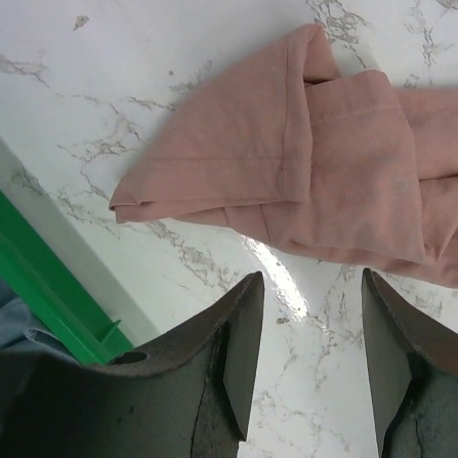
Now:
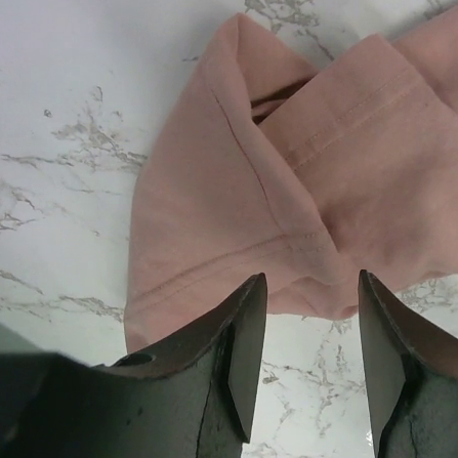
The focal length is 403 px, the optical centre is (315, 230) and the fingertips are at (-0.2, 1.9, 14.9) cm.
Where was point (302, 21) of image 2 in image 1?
[348, 39]
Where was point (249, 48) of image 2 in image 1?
[315, 45]
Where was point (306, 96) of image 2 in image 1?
[334, 85]
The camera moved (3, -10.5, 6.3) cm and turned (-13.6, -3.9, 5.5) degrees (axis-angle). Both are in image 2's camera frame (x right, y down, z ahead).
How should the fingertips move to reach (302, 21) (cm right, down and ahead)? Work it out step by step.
Same point in image 1: (348, 39)
Lens distortion: small
Corrected for the turn = (348, 39) rotated by (13.6, 3.9, -5.5) degrees = (357, -102)
Parallax in y = -102 - 21 = -123 px
Pixels from centre = -102 - 230 = -332 px
Depth = (focal length * move down - pixels from centre * move ahead) / parallax = (403 * (-10.5) - (-332) * 6.3) / (-123) = (-4231.5 - (-2091.6)) / (-123) = -2139.9 / (-123) = 17.4 cm
Right of the camera = (x - centre x) * depth / focal length = (302 - 315) * 17.4 / 403 = -0.6 cm
Down from the camera = (y - centre y) * depth / focal length = (21 - 230) * 17.4 / 403 = -9.0 cm
Offset = (right, down, depth) - fingertips = (-0.6, -9.0, 17.4) - (-0.2, 1.9, 14.9) = (-0.4, -10.9, 2.5) cm
Between the fingers? no
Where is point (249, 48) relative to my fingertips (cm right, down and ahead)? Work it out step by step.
Same point in image 1: (315, 45)
Lens distortion: small
Corrected for the turn = (315, 45) rotated by (13.6, 3.9, -5.5) degrees = (319, -88)
Parallax in y = -88 - 48 = -136 px
Pixels from centre = -88 - 230 = -318 px
Depth = (focal length * move down - pixels from centre * move ahead) / parallax = (403 * (-10.5) - (-318) * 6.3) / (-136) = (-4231.5 - (-2003.4)) / (-136) = -2228.1 / (-136) = 16.4 cm
Right of the camera = (x - centre x) * depth / focal length = (249 - 315) * 16.4 / 403 = -2.7 cm
Down from the camera = (y - centre y) * depth / focal length = (48 - 230) * 16.4 / 403 = -7.4 cm
Offset = (right, down, depth) - fingertips = (-2.7, -7.4, 16.4) - (-0.2, 1.9, 14.9) = (-2.5, -9.3, 1.5) cm
Between the fingers? no
